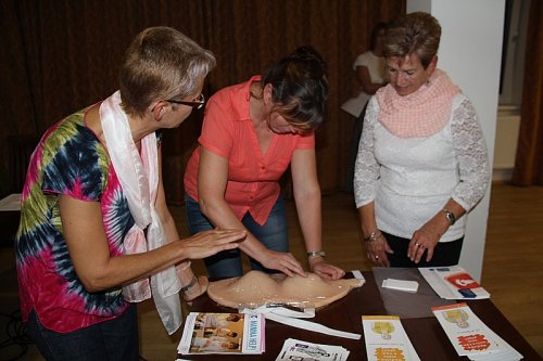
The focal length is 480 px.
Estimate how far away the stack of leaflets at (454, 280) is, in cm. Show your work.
Opposite edges: (418, 268), (489, 297)
Real span ≈ 23.0 cm
Span in the image = sqrt((489 - 418)^2 + (297 - 268)^2) = 77 px
Distance = focal length * real span / span in the image = 480 * 23.0 / 77 = 143.4 cm
